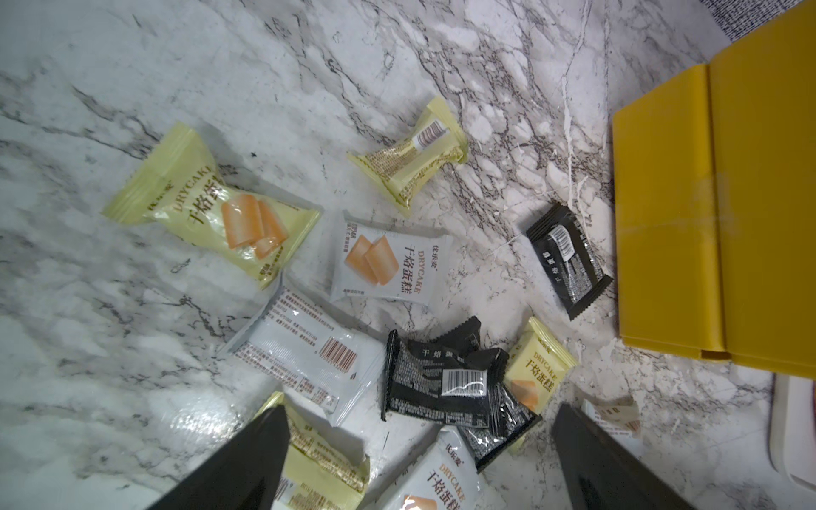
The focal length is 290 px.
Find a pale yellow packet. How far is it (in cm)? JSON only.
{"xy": [253, 227], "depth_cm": 15.0}
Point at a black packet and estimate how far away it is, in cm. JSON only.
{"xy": [568, 259], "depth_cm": 22.5}
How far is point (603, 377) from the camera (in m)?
0.26
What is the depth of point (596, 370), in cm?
25.3
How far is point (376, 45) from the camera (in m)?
0.21
